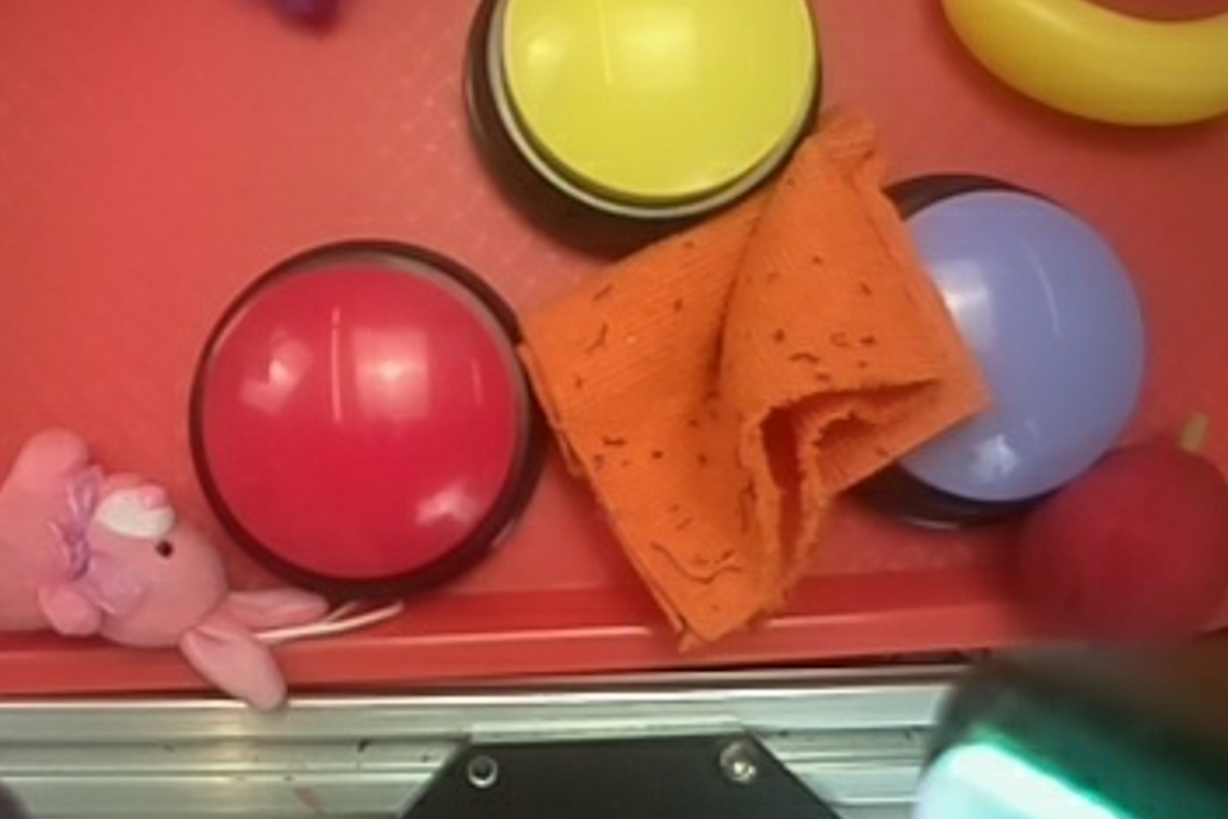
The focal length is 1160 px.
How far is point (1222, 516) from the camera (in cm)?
25.4
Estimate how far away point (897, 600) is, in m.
0.285
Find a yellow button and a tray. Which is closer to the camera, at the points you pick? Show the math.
Yellow button: pixel (662, 50), depth: about 26.1 cm
Tray: pixel (75, 169), depth: about 29.3 cm
Compare the depths: 26.1 < 29.3
Closer: yellow button
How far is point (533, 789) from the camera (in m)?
0.271
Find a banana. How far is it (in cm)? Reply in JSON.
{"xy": [1110, 47], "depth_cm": 27.6}
